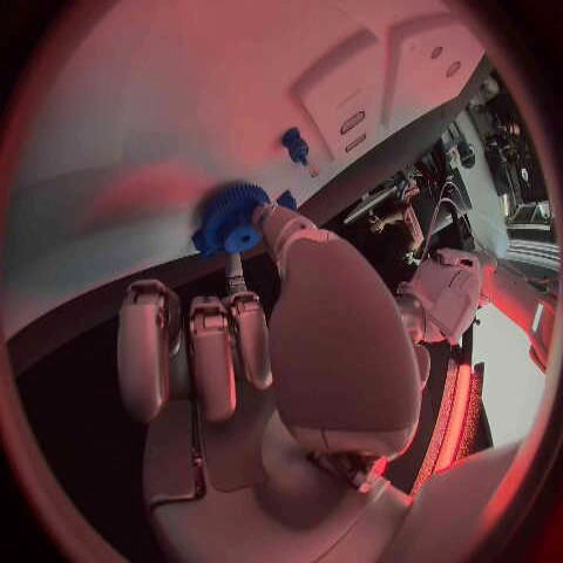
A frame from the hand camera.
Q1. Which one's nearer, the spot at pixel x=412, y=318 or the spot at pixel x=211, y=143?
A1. The spot at pixel x=211, y=143

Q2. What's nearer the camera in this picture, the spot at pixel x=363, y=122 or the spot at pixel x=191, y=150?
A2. The spot at pixel x=191, y=150

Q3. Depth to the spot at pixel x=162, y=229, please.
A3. 0.101 meters

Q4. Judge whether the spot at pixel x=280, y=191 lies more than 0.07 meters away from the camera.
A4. Yes

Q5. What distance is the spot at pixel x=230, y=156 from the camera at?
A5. 0.086 meters

